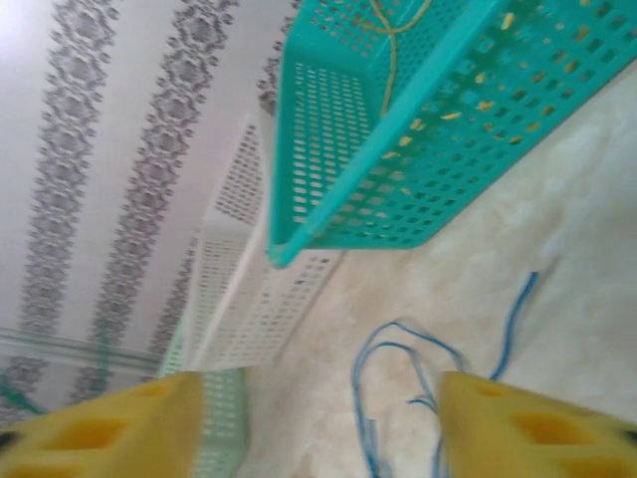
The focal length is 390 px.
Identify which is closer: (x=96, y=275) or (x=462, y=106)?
(x=462, y=106)

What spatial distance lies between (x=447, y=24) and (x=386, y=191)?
0.221 m

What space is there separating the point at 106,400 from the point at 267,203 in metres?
0.252

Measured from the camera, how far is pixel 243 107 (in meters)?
0.600

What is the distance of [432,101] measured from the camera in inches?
6.82

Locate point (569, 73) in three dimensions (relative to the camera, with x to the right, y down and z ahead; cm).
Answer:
(11.8, -8.0, 18.2)

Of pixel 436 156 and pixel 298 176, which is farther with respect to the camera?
pixel 298 176

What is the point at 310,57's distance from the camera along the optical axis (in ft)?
1.481

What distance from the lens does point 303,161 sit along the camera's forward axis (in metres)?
0.337

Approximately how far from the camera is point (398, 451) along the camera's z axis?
0.253m

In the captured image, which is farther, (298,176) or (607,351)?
(298,176)

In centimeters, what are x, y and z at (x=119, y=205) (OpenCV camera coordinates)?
(-34.9, -6.6, 68.4)

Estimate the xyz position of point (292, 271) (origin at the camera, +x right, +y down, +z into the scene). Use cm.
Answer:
(-2.5, 2.7, 37.6)

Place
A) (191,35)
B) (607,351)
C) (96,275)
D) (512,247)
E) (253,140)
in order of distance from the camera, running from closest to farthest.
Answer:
(607,351)
(512,247)
(191,35)
(253,140)
(96,275)

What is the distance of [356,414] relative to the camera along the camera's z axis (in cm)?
30.3

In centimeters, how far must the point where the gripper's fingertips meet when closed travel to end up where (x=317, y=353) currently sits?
30.8

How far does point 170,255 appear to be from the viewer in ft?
2.514

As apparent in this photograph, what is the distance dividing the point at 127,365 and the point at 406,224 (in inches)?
35.08

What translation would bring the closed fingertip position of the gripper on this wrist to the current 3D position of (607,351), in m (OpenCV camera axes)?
(0.120, 0.010, 0.069)

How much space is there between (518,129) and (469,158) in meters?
0.028

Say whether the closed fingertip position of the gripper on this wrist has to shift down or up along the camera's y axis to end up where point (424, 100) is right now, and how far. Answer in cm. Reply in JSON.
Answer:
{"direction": "up", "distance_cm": 9.3}

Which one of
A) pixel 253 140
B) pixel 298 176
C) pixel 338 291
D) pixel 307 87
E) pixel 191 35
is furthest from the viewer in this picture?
pixel 253 140

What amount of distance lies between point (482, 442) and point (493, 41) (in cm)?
15.5

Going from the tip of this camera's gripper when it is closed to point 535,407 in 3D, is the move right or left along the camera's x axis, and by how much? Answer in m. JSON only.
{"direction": "right", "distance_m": 0.039}

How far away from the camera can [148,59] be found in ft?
1.777

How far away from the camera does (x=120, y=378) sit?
0.905 metres

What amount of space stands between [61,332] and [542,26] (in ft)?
3.333
